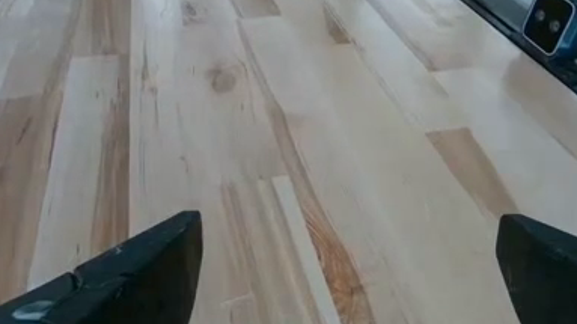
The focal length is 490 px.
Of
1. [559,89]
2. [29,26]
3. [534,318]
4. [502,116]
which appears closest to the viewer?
[534,318]

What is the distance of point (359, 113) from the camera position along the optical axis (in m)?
0.330

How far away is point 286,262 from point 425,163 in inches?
4.41

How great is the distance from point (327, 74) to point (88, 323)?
320 mm

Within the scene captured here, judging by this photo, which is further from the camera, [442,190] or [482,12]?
[482,12]

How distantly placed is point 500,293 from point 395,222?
6.1 cm

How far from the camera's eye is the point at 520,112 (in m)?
0.335

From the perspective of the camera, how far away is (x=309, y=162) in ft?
0.955

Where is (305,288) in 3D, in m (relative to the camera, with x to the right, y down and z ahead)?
(0.008, 0.058, 0.224)

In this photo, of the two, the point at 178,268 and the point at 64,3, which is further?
the point at 64,3

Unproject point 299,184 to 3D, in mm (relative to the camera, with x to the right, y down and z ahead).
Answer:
(6, 13, 277)

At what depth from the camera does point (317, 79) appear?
36.3 cm

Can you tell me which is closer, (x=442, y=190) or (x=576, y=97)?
(x=442, y=190)

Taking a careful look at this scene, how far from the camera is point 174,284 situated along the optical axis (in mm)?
91

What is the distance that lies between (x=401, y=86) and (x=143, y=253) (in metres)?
0.301

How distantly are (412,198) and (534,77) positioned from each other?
0.181m

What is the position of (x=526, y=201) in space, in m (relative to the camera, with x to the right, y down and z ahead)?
(0.134, 0.022, 0.269)

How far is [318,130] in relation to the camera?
0.315m

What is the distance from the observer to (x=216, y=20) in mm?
433

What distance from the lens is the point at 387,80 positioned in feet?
1.191

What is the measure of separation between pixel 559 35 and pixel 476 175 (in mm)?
158

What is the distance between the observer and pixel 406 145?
30.5 cm

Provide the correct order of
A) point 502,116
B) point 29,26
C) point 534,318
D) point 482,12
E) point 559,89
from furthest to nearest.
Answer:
point 482,12 > point 29,26 > point 559,89 > point 502,116 > point 534,318
